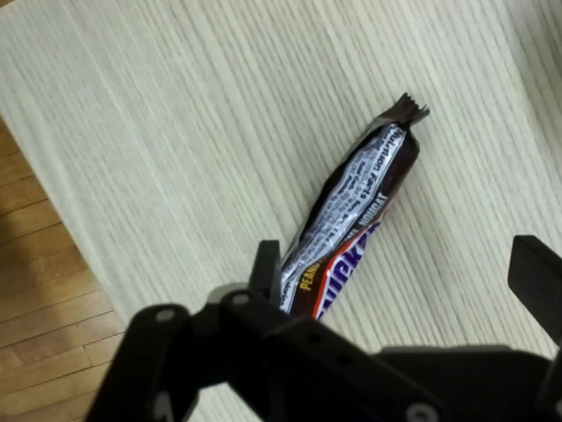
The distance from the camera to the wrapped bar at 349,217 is 17.9 cm.
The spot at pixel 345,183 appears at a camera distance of 18.1 cm.
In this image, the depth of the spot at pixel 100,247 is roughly 23.2 cm.
